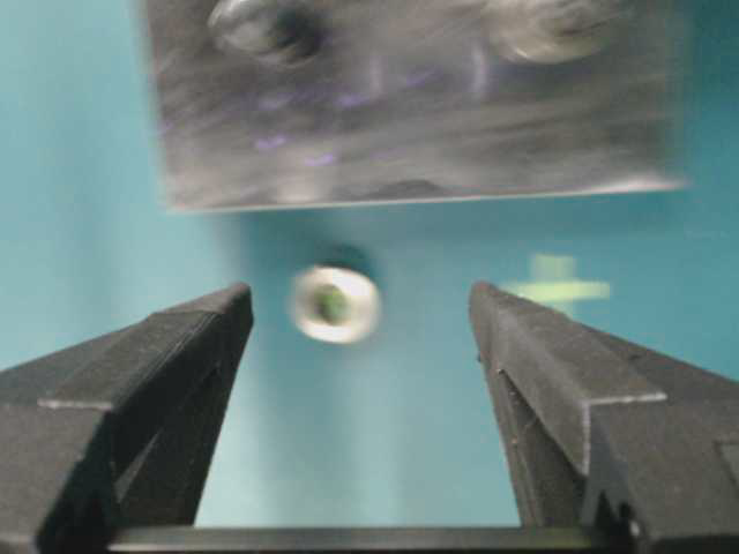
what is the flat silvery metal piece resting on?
a blue-green surface

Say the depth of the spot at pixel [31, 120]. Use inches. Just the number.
9.6

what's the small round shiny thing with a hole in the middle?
looks like a metal washer or nut

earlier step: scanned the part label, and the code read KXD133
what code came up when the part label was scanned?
KXD133

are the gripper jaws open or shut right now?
open

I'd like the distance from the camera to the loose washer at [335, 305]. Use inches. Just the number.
9.9

